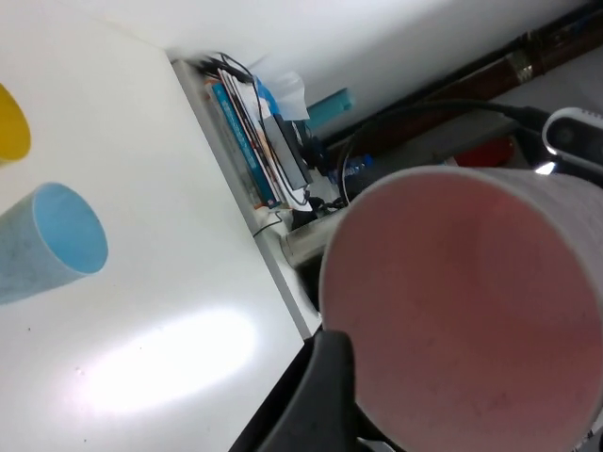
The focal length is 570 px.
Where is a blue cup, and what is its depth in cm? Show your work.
Pixel: (32, 251)
Edges: (28, 196), (58, 286)
Size in the image = √((58 − 28)² + (286 − 196)²) = 95 px
Physical size ≈ 6.9 cm
Depth = focal length × physical size / size in the image = 570 × 6.9 / 95 = 41.4 cm
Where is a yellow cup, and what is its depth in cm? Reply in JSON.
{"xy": [15, 137], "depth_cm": 45.4}
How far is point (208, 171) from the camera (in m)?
1.059
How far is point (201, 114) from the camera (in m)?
1.189
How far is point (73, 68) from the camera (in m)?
0.766
